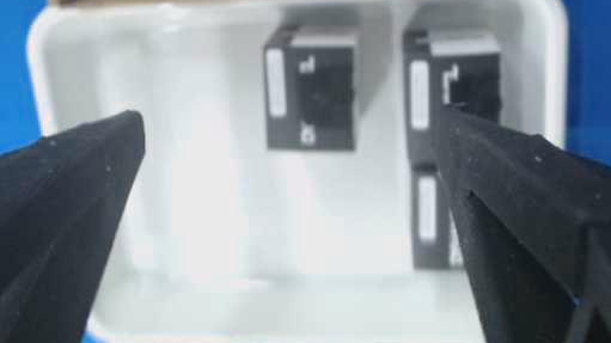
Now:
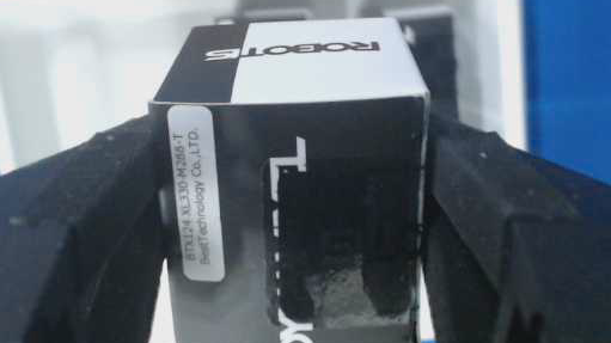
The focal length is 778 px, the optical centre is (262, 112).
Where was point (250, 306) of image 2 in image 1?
out of view
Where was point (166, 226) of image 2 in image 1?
moved
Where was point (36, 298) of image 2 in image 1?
on the gripper
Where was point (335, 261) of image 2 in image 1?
out of view
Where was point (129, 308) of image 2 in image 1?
on the gripper
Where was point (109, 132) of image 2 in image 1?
on the gripper
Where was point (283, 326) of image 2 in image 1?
out of view
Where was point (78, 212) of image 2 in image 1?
on the gripper
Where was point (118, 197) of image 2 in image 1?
on the gripper
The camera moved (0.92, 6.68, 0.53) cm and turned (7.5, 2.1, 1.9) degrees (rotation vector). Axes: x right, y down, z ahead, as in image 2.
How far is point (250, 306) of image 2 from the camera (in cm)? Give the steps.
In image 1: out of view, so can't triangulate
Depth ≈ 13.9 cm
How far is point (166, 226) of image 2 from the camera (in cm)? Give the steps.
In image 1: it moved, so can't triangulate
Depth ≈ 13.5 cm
